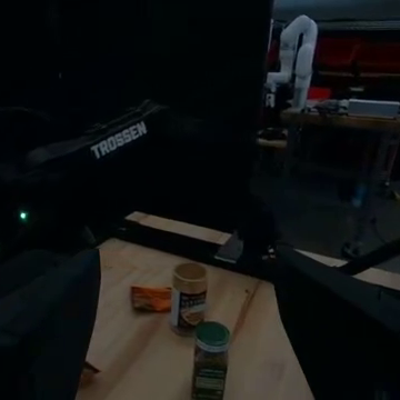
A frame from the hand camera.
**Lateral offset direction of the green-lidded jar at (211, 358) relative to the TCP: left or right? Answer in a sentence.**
To bring the tool in line with the green-lidded jar at (211, 358), nudge it right.

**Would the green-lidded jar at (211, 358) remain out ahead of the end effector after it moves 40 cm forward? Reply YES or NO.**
NO.

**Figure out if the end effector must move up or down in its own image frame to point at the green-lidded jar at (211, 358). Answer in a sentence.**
In the wrist camera image, pointing straight at the green-lidded jar at (211, 358) requires the gripper to move down.

